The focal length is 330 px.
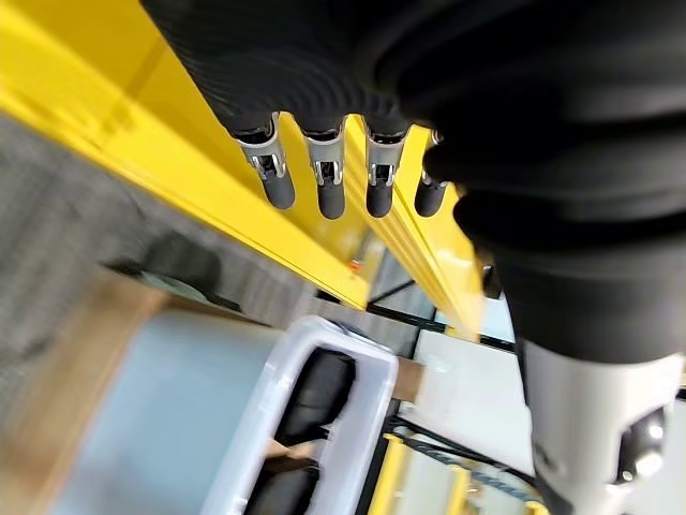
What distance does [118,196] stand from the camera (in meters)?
0.61

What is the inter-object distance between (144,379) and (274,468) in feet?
0.73

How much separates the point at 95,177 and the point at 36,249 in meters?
0.15

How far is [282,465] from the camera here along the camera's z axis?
47.3cm

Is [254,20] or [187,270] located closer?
[254,20]

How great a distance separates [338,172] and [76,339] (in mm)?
629

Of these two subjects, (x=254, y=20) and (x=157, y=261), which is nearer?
(x=254, y=20)

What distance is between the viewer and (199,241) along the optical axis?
0.78 metres

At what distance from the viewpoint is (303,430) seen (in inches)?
20.22

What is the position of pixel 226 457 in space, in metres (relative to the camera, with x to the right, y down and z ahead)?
(-0.127, 0.185, 0.347)

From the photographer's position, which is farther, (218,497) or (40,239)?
(40,239)

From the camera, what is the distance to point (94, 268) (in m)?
0.60

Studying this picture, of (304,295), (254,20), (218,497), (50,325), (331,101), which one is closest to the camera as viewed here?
(254,20)

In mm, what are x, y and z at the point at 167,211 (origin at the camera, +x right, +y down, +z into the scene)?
(-378, -136, 699)

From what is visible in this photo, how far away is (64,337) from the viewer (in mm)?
579

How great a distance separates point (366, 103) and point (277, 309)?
100.3cm

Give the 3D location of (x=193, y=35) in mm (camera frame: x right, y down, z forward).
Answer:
(-31, -47, 66)

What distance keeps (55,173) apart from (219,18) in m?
0.65

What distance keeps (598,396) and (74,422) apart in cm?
65.4

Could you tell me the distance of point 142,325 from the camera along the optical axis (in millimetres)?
518

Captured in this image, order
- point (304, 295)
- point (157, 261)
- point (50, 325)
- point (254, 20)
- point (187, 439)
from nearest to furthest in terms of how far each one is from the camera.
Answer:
point (254, 20)
point (187, 439)
point (50, 325)
point (157, 261)
point (304, 295)

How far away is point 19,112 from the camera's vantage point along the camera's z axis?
0.995 ft

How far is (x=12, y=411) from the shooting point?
1.764 ft
